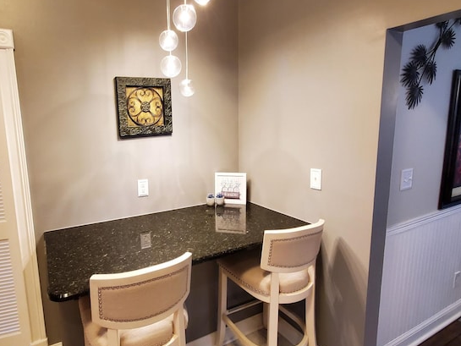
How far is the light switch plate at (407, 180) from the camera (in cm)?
172.9
